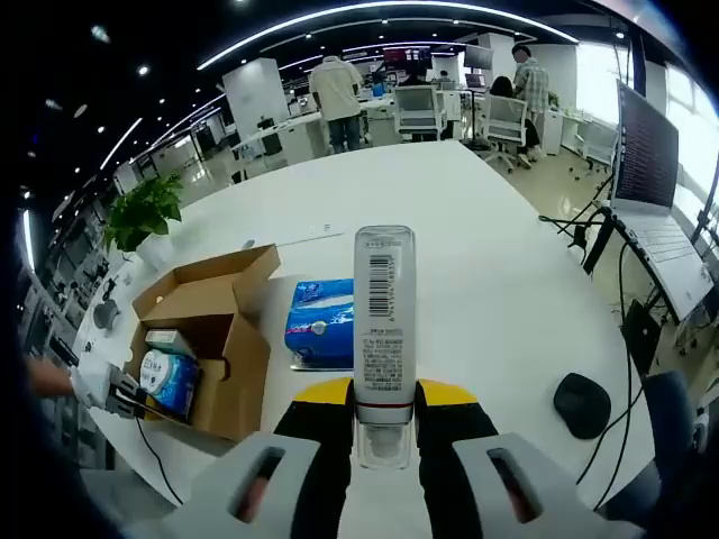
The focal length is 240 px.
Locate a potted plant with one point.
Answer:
[140, 213]

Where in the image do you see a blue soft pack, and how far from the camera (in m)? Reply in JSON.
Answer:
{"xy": [322, 320], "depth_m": 0.259}

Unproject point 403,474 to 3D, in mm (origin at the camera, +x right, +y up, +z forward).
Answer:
(27, -209, 180)

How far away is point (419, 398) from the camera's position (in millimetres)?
93

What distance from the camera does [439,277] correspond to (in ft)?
1.18

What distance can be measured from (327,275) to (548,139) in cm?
394.6

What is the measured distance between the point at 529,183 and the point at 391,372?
2.79 m

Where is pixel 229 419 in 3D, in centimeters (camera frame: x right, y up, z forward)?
(-15.9, -15.6, 18.2)

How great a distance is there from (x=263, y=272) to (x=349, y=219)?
25.2 cm

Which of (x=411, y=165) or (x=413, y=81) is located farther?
(x=413, y=81)

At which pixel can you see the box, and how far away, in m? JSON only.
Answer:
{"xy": [219, 326], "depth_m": 0.265}

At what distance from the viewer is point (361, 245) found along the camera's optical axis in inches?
4.11

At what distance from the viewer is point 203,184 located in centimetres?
375.1

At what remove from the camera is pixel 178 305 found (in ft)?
0.98

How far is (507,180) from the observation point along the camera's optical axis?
7.109 feet

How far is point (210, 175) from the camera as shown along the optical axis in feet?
12.98

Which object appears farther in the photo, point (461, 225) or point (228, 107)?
point (228, 107)

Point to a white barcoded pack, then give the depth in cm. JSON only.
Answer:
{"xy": [383, 314], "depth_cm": 10.0}

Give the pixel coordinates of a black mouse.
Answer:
(582, 404)

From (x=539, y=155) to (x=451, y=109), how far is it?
187.6 centimetres

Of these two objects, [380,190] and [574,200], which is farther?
[574,200]

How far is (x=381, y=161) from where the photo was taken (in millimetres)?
763
